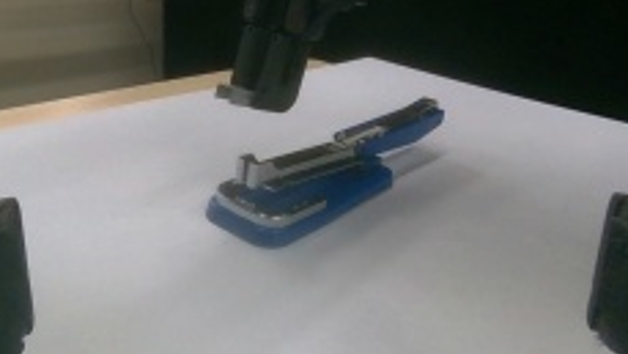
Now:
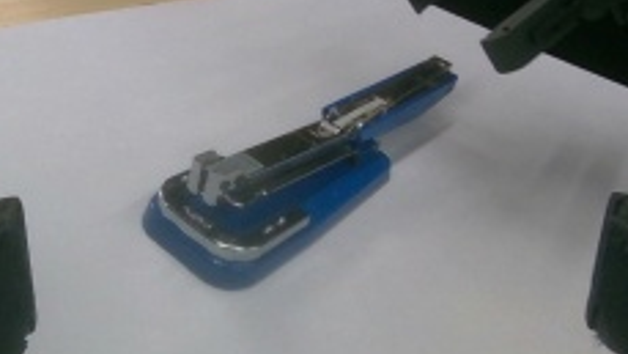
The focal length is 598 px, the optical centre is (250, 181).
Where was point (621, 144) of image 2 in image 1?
[602, 158]
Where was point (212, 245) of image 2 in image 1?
[256, 217]
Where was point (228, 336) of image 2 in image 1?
[269, 272]
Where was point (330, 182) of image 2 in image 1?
[343, 183]
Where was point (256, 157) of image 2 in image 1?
[282, 162]
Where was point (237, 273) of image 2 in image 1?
[274, 236]
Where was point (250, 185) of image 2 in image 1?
[280, 177]
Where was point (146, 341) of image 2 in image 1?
[212, 275]
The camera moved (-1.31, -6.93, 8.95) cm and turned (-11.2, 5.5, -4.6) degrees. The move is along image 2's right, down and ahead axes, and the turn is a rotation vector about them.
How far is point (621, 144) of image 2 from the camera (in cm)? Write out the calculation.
Match in image 1: (602, 158)
Lens distortion: small
Corrected for the turn = (602, 158) rotated by (11.2, -5.5, 4.6) degrees = (540, 68)
Parallax in x = 540 − 621 = -81 px
Pixels from centre = 540 − 250 = 290 px
Depth = (focal length × move right − pixels from centre × move ahead) / parallax = (598 × (-1.31) − 290 × 8.95) / (-81) = (-783.38 − 2595.5) / (-81) = -3378.88 / (-81) = 41.7 cm
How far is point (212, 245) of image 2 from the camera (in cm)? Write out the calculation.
Match in image 1: (256, 217)
Lens distortion: small
Corrected for the turn = (256, 217) rotated by (11.2, -5.5, 4.6) degrees = (200, 98)
Parallax in y = 98 − 245 = -147 px
Pixels from centre = 98 − 181 = -83 px
Depth = (focal length × move down − pixels from centre × move ahead) / parallax = (598 × (-6.93) − (-83) × 8.95) / (-147) = (-4144.14 − (-742.85)) / (-147) = -3401.29 / (-147) = 23.1 cm
